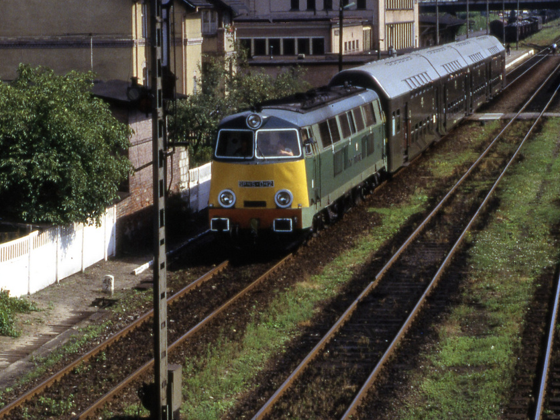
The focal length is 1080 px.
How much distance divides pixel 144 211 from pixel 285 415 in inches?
539

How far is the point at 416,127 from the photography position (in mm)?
34608

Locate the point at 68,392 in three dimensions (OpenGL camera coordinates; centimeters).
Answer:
(-291, -250, -1522)

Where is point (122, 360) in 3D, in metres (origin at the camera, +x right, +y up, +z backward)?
(-2.37, -2.27, -16.63)

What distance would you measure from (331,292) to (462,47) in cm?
3337

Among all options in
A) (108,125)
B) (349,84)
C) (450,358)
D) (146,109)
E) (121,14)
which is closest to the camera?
(146,109)

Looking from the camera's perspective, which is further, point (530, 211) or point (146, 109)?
point (530, 211)

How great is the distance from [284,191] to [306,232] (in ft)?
8.80

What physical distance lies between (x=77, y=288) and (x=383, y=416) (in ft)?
31.8

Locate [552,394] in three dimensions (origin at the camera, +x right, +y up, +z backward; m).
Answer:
(3.63, -2.44, -14.43)

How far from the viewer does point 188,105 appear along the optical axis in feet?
108

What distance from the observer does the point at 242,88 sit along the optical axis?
122 ft

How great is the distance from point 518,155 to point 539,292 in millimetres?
19469

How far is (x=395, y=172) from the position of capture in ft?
111

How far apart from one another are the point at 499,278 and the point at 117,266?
838cm

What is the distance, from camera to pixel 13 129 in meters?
22.2

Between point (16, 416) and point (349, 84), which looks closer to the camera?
point (16, 416)

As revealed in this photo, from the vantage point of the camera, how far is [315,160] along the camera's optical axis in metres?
23.2

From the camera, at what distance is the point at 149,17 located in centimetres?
1343

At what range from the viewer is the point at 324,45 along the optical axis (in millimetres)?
63817

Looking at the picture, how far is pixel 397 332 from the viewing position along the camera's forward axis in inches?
683

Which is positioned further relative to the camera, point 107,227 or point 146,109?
point 107,227

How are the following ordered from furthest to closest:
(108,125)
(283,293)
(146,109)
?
(108,125), (283,293), (146,109)
